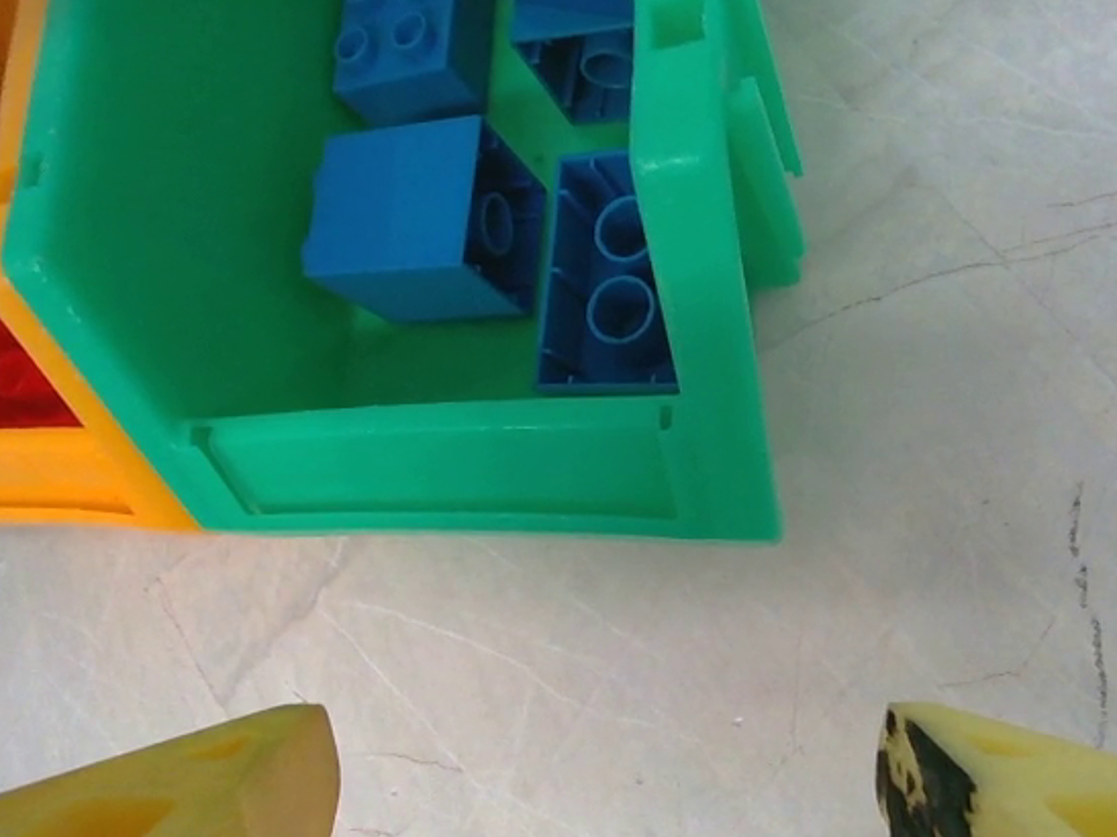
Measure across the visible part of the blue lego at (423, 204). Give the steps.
Actual size ≈ 4.2 cm
Edges: (423, 123), (423, 321)
Size in pixels = 321 - 123 = 198 px
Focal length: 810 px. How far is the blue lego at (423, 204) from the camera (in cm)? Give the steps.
Depth = focal length · actual size / size in pixels = 810 · 4.2 / 198 = 17.2 cm
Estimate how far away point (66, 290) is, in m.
0.132
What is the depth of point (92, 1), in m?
0.136
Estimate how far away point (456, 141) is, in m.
0.158
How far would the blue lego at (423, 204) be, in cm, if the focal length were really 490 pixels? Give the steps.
Depth = focal length · actual size / size in pixels = 490 · 4.2 / 198 = 10.4 cm
